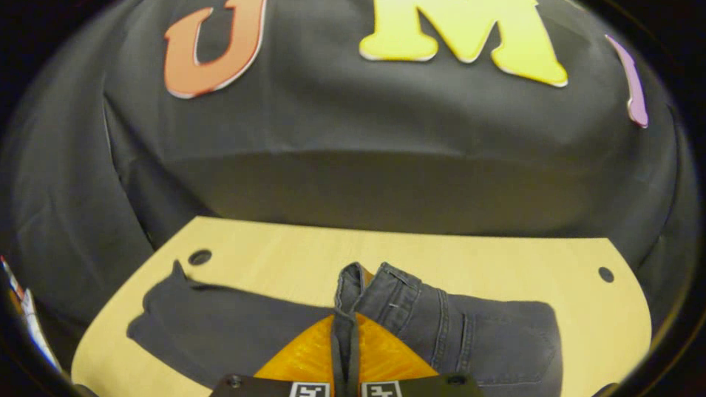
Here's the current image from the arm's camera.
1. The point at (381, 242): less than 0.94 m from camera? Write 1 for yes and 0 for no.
1
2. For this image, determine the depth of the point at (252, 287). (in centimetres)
Maybe 33.0 cm.
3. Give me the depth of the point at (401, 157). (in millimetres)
Depth: 356 mm.
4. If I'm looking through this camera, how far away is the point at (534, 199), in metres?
0.358 m from the camera.
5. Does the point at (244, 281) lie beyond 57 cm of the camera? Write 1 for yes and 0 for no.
0
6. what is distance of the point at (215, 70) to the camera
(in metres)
Depth: 0.309 m.
